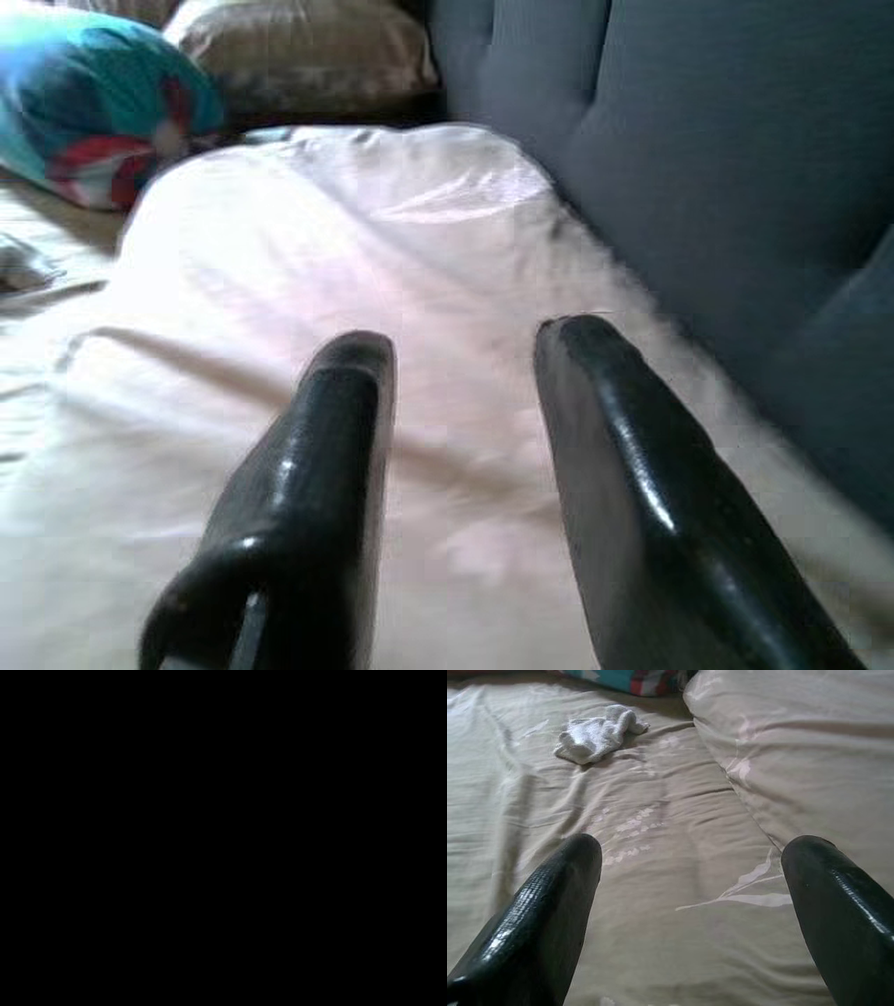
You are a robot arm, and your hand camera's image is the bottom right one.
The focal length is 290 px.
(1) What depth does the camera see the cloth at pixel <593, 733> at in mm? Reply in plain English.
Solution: It's roughly 583 mm from the lens.
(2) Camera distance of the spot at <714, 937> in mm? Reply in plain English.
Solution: 298 mm, roughly.
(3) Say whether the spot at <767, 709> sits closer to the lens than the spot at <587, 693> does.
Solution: yes
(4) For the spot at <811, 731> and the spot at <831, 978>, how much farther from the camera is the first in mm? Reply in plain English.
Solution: 274 mm behind.
